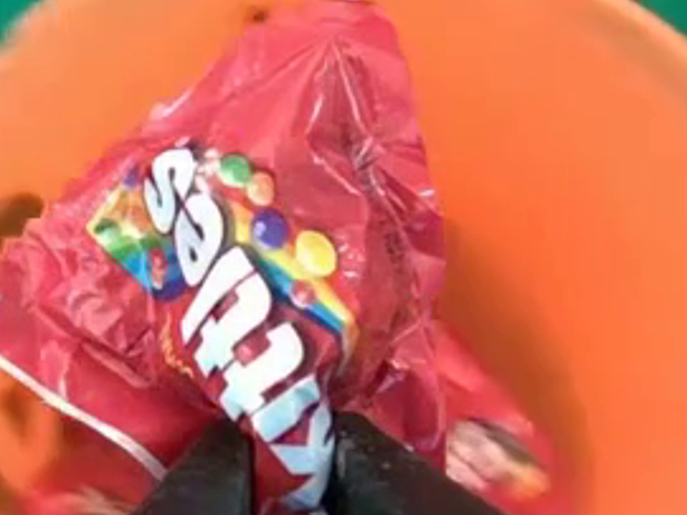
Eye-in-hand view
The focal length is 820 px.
(1) Can you tell me whether point (533,191) or the red candy packet @ (264,254) is closer to the camera?
Solution: red candy packet @ (264,254)
(2) Point (305,72) or point (569,346): which one is farther away from the camera?
Solution: point (569,346)
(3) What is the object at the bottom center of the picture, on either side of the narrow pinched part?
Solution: They are the dark fingers of a gripper.
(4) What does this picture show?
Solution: A gripper with dark fingers pinches a crumpled red Skittles wrapper over an orange container, with more red packaging below it.
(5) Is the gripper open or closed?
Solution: Closed on a wrapper
(6) What depth would a depth sensor at the camera report for point (389,168)? Use cm. No need to be exact.
Solution: 12
(7) camera to point (536,260) distance pls
Use cm. No need to be exact.
Solution: 22
